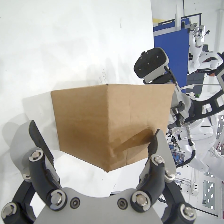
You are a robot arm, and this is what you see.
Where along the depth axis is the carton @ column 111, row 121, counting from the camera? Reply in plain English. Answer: Approximately 92 mm.
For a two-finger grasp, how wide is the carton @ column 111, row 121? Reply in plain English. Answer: About 77 mm.
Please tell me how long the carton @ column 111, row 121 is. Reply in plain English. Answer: About 137 mm, I think.
